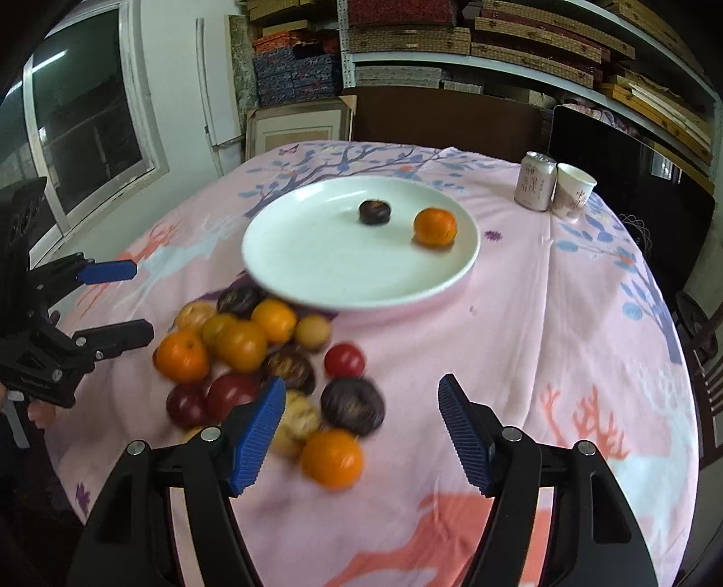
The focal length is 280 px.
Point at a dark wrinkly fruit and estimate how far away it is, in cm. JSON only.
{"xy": [352, 404], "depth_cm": 16.5}
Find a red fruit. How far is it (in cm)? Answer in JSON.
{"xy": [345, 359], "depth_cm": 18.9}
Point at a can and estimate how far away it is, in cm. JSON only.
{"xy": [538, 172], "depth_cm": 33.1}
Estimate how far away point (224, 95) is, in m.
1.036
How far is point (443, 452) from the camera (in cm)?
15.8
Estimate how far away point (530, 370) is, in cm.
19.1
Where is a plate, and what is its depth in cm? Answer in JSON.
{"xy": [307, 249], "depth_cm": 30.4}
